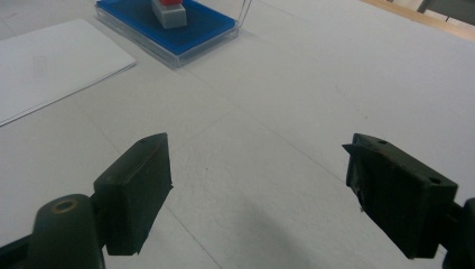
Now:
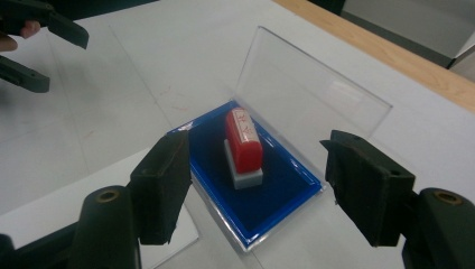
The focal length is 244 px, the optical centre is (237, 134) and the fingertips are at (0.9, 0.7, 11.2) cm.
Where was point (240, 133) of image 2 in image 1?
out of view
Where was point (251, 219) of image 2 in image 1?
[179, 41]
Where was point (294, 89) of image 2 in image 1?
out of view
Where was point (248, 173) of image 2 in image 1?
[171, 6]
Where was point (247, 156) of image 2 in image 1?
out of view
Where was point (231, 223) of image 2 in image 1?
[162, 45]
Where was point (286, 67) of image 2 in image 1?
out of view
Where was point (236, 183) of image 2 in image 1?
[164, 19]
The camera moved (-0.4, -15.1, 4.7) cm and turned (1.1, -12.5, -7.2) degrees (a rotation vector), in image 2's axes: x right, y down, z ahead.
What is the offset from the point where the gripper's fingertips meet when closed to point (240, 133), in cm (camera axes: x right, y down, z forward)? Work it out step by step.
Match in image 1: out of view, so can't triangulate
Depth ≈ 18.3 cm
Right of the camera = (x - centre x) * depth / focal length = (240 - 237) * 18.3 / 244 = 0.2 cm
Down from the camera = (y - centre y) * depth / focal length = (133 - 134) * 18.3 / 244 = -0.1 cm
Offset = (right, down, depth) - fingertips = (0.2, -0.1, 18.3) - (0.9, 0.7, 11.2) = (-0.7, -0.8, 7.1) cm
Between the fingers? no
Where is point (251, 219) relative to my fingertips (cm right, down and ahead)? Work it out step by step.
Match in image 1: (179, 41)
Lens distortion: small
With the camera's turn undone = (179, 41) rotated by (-1.1, 12.5, 7.2) degrees = (245, 45)
Disparity in y = 45 - 219 = -174 px
Pixels from centre = 45 - 134 = -89 px
Depth = (focal length * move down - pixels from centre * move ahead) / disparity = (244 * (-15.1) - (-89) * 4.7) / (-174) = (-3684.4 - (-418.3)) / (-174) = -3266.1 / (-174) = 18.8 cm
Right of the camera = (x - centre x) * depth / focal length = (251 - 237) * 18.8 / 244 = 1.1 cm
Down from the camera = (y - centre y) * depth / focal length = (219 - 134) * 18.8 / 244 = 6.5 cm
Offset = (right, down, depth) - fingertips = (1.1, 6.5, 18.8) - (0.9, 0.7, 11.2) = (0.2, 5.8, 7.6) cm
Between the fingers? no
